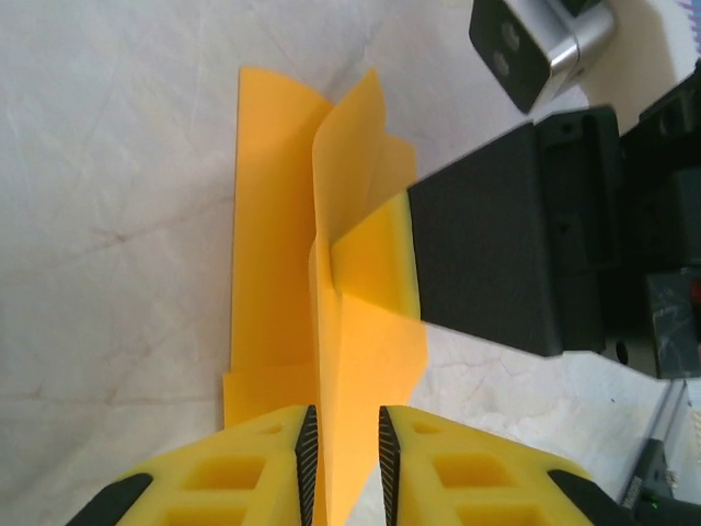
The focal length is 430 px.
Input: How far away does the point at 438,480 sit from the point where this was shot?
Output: 2.4 in.
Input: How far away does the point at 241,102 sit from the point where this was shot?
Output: 5.4 in.
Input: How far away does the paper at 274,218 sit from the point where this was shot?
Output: 5.6 in.
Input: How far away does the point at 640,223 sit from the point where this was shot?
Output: 4.0 in.
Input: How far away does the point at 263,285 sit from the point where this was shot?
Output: 5.3 in.
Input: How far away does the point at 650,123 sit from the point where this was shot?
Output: 4.1 in.
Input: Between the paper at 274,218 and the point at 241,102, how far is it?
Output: 1.5 in.
